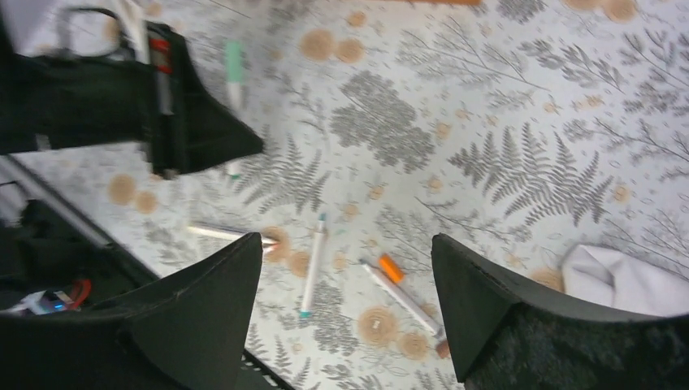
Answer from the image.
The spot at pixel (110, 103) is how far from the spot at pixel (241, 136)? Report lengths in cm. Approximately 10.0 centimetres
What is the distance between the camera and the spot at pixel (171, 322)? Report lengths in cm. Approximately 7.4 centimetres
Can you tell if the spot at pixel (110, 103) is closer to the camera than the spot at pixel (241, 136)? Yes
